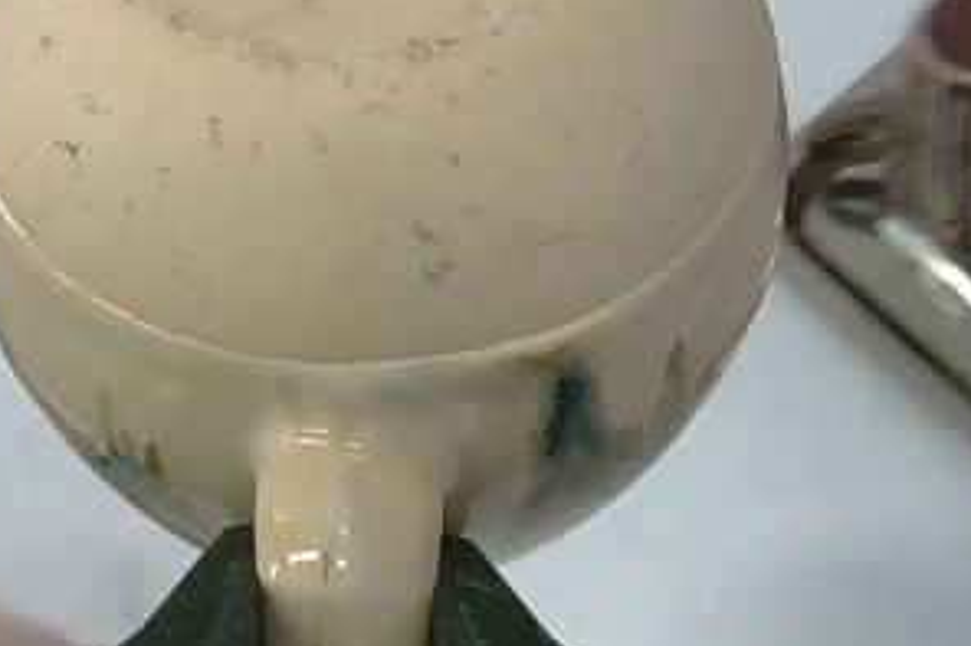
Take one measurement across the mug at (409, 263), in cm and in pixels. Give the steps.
Actual size ≈ 8.6 cm
Opposite edges: (70, 438), (778, 73)
Apparent size = √((778 - 70)² + (438 - 73)²) = 797 px
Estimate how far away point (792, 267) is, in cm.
48.4
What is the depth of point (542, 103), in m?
0.121
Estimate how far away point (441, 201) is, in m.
0.119
